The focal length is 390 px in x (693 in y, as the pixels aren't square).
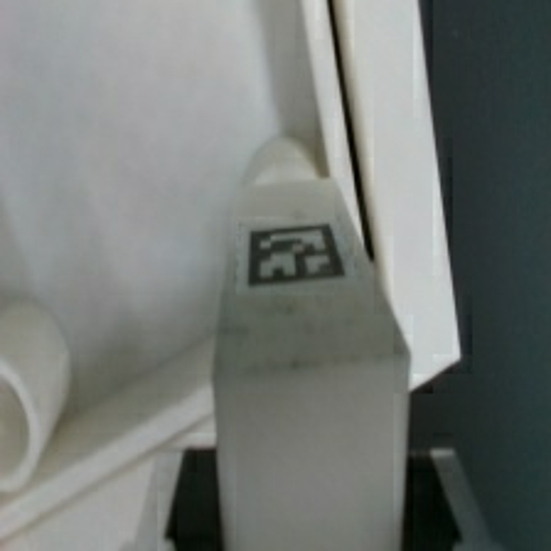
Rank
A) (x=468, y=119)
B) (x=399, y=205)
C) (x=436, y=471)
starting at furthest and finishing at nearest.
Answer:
(x=468, y=119)
(x=399, y=205)
(x=436, y=471)

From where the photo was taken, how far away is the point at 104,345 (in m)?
0.17

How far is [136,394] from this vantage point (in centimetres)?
16.1

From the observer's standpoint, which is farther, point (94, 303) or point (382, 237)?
point (94, 303)

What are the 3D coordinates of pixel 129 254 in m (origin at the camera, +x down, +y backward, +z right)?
(-0.004, -0.159, -0.061)

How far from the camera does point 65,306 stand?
163mm

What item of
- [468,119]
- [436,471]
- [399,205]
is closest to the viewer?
[436,471]

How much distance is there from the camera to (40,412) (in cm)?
14.2

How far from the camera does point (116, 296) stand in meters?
0.16

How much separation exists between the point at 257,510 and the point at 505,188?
0.14 metres

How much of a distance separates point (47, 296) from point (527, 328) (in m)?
0.20

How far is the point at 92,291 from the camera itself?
16.2cm

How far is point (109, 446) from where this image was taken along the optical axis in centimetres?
14.6

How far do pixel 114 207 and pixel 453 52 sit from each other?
0.14m

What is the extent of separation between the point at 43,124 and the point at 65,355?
53 mm

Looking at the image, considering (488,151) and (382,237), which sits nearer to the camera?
(382,237)

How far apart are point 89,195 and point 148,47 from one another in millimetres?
41

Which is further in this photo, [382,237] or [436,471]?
[382,237]

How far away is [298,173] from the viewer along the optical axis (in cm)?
13.0

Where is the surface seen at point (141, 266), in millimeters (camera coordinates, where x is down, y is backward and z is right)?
(-1, -160, -57)

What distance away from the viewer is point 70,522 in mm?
150

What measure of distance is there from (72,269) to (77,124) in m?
0.03

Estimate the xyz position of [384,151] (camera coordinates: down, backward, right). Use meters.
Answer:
(-0.022, -0.125, 0.034)
